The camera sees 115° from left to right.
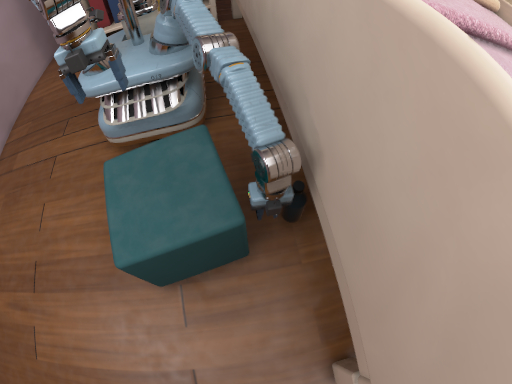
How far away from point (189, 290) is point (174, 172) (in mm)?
362

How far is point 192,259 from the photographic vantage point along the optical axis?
0.574 m

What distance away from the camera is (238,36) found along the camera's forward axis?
1389 millimetres

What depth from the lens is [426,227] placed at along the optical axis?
0.660 ft

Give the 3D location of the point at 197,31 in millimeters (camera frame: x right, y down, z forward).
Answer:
(-141, -388, 520)

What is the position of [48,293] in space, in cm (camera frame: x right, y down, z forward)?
(-75.8, 37.1, 65.9)

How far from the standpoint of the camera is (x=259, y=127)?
452 millimetres

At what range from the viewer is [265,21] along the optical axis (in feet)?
2.131

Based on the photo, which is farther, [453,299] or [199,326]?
[199,326]

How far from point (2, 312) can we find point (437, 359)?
1.352m

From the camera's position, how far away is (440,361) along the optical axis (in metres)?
0.169

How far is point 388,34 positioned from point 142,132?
0.909m

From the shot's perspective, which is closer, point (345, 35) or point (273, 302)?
point (345, 35)

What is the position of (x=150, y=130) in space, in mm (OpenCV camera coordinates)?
(-405, -236, 900)

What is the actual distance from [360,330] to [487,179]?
13.93 inches

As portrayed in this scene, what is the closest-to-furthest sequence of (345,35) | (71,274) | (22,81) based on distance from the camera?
(345,35) → (71,274) → (22,81)

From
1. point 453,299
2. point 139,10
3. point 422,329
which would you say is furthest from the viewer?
point 139,10

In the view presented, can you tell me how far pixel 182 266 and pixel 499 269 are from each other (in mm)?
607

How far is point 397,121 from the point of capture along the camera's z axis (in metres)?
0.220

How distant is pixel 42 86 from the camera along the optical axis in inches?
51.19

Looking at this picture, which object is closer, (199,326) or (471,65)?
(471,65)

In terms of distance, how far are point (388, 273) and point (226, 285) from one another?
1.721 ft

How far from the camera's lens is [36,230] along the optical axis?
2.547 ft
